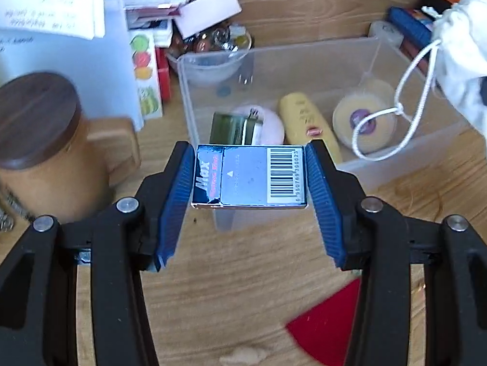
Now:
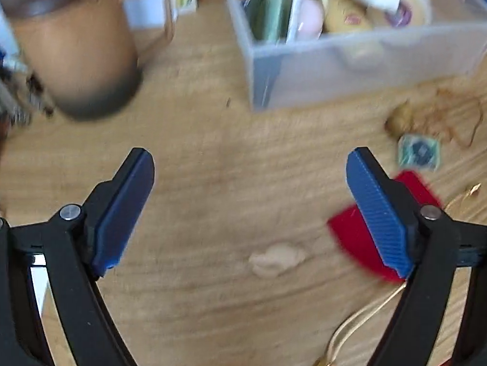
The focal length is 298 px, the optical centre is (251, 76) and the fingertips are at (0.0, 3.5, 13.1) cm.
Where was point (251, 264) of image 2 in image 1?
[221, 362]
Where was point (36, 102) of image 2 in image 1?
[18, 208]
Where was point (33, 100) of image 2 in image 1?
[15, 206]
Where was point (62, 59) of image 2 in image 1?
[41, 202]
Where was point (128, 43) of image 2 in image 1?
[99, 172]
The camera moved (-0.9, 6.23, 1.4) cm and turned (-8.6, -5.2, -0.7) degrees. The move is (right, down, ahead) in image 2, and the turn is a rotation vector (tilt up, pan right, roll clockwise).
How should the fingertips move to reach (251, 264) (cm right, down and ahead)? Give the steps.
Match in image 1: (221, 362)
Lens distortion: too large to triangulate
Depth by eye ≈ 14.4 cm
Right of the camera ≈ 0.0 cm
Down from the camera ≈ 10.6 cm
Offset = (right, down, depth) - fingertips = (0.0, 10.6, 14.4) - (0.0, 3.5, 13.1) = (0.0, 7.1, 1.3) cm
Is that point where the fingertips would close? no
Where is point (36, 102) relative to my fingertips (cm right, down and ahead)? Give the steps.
Match in image 1: (18, 208)
Lens distortion: too large to triangulate
Depth by eye ≈ 20.3 cm
Right of the camera ≈ -18.2 cm
Down from the camera ≈ 2.2 cm
Offset = (right, down, depth) - fingertips = (-18.2, 2.2, 20.3) - (0.0, 3.5, 13.1) = (-18.2, -1.3, 7.2) cm
Is that point where the fingertips would close? no
